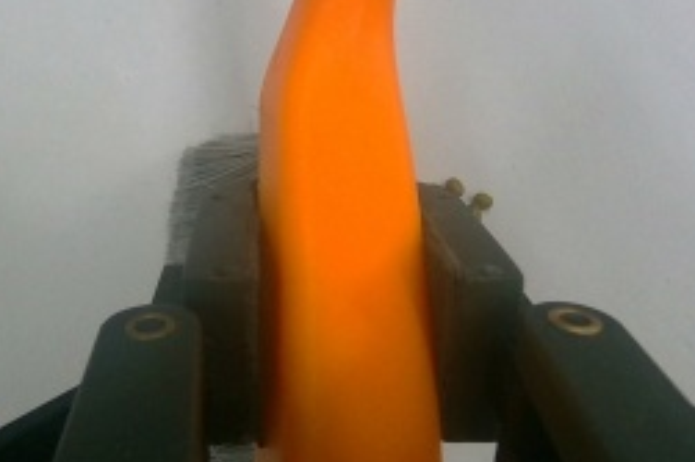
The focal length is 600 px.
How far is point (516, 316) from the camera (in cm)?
7.7
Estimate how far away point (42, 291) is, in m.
0.141
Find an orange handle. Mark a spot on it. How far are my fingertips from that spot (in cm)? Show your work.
Where the fingertips would meet: pixel (329, 275), depth ≈ 11.2 cm
Orange handle: pixel (347, 325), depth ≈ 8.2 cm
Forward = object depth - fingertip depth = 8.2 - 11.2 = -3.0 cm
Right of the fingertips ≈ 0.0 cm
Down from the fingertips ≈ 0.5 cm
Total distance = √(forward² + right² + down²) = √((-3.0)² + 0.0² + 0.5²) = 3.0 cm
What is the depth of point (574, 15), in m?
0.178
